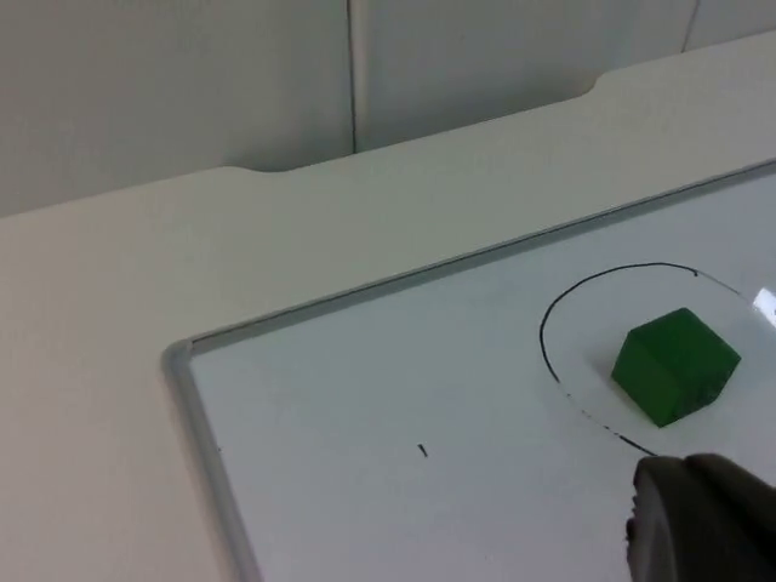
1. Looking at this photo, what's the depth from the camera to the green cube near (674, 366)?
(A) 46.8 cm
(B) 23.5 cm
A
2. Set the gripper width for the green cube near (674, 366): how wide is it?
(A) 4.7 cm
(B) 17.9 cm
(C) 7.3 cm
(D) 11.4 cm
C
